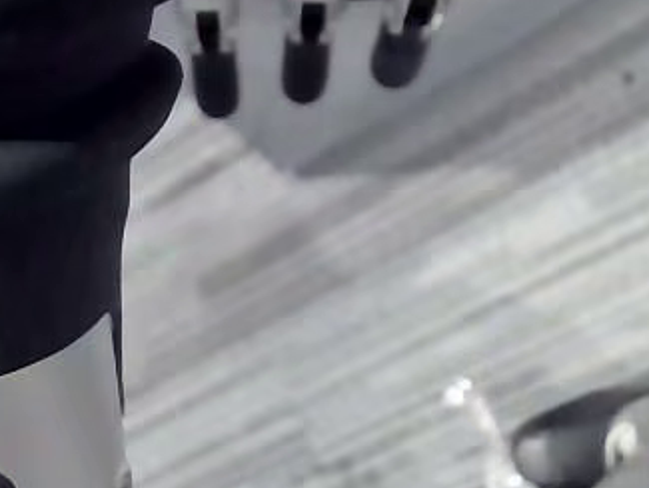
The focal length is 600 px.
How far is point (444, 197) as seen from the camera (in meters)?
0.57

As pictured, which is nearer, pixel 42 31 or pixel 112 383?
pixel 42 31

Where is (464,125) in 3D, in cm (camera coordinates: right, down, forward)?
(13.3, -11.4, 56.7)

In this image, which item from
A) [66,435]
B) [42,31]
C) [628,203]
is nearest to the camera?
[42,31]

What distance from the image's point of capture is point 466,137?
565 millimetres

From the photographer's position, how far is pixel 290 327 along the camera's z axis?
1.973ft

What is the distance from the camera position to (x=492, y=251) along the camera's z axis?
55.1 cm

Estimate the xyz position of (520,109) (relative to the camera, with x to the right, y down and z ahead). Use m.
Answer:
(0.181, -0.126, 0.553)

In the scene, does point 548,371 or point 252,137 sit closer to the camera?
point 548,371

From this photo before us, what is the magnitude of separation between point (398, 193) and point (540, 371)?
197 millimetres

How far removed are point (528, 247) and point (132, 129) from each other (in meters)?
0.52

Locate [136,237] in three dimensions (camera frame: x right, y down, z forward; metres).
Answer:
(-0.211, -0.009, 0.666)

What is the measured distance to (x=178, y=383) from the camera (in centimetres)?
63.4

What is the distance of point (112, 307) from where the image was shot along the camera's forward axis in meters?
0.07

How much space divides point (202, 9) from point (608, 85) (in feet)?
1.63

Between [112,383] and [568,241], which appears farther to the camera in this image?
[568,241]

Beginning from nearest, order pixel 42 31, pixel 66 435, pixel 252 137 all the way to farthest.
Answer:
pixel 42 31, pixel 66 435, pixel 252 137

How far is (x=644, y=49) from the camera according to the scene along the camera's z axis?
0.53 meters

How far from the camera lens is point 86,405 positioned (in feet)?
0.23

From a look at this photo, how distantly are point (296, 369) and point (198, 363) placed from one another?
10.8cm

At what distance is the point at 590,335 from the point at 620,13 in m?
0.28

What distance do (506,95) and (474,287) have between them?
0.18m

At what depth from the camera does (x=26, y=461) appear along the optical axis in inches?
2.71
